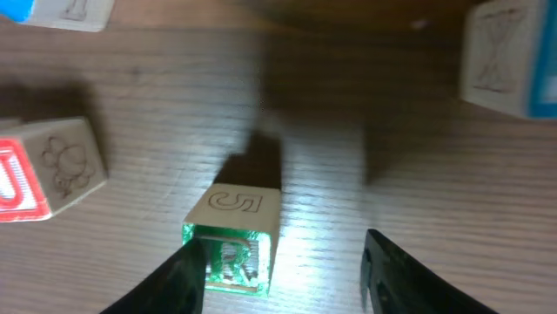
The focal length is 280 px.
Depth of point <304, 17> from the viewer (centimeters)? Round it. about 10 centimeters
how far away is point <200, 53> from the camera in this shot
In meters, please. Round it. about 0.10 meters
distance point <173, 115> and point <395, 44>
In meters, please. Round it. about 0.09 meters
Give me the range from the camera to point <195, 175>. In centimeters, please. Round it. about 12 centimeters
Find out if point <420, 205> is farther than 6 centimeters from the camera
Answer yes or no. yes
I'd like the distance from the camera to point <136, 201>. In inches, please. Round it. about 5 inches
